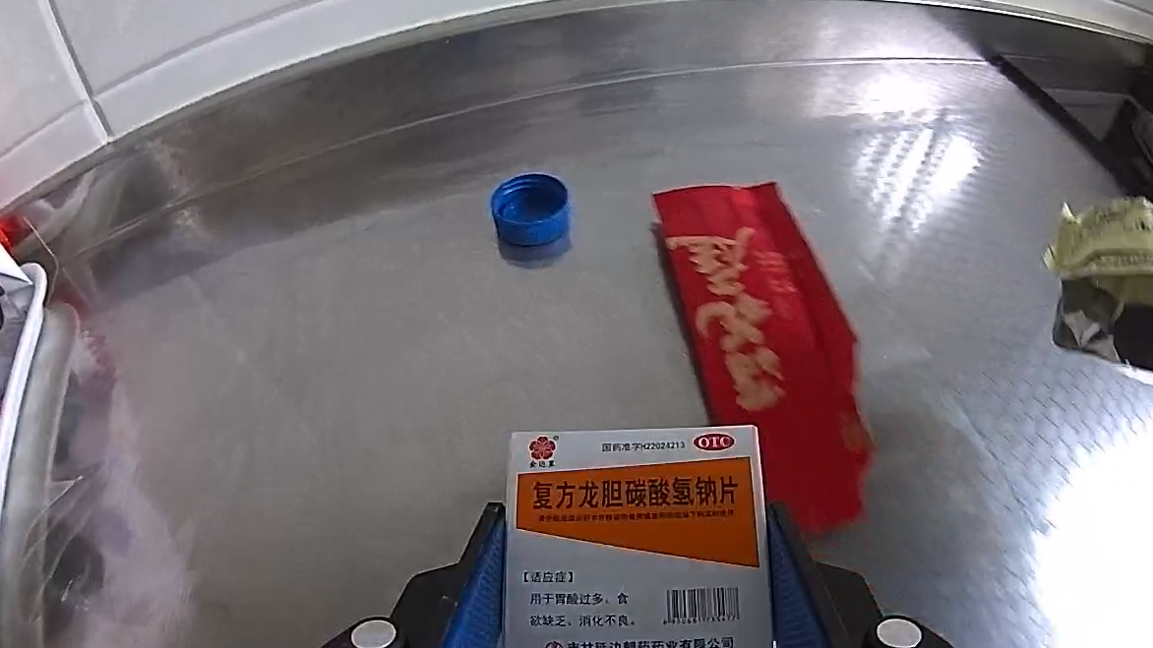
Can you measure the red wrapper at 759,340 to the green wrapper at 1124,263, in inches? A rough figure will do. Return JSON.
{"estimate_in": 5}

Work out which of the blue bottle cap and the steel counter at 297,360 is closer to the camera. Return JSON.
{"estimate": "steel counter"}

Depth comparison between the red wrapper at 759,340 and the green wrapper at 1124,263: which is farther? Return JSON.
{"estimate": "red wrapper"}

